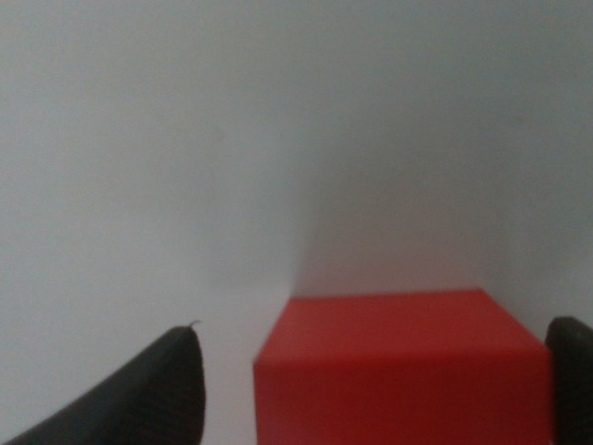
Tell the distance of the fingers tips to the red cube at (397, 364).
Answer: 1.6 centimetres
